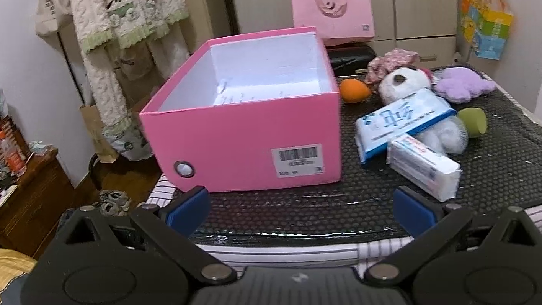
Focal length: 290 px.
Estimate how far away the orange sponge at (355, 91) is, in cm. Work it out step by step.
Real span ≈ 4.0 cm
Edge pixels: (355, 78), (355, 104)
Span in the image = 104 − 78 = 26 px
Distance = focal length × real span ÷ span in the image = 290 × 4.0 ÷ 26 = 44.6 cm
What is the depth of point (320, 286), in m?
0.055
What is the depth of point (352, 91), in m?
0.441
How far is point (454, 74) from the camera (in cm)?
42.6
